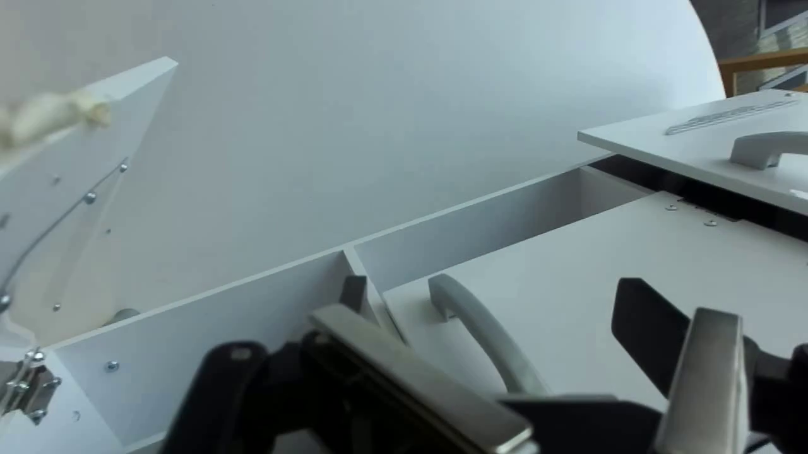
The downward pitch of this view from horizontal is 63 deg.
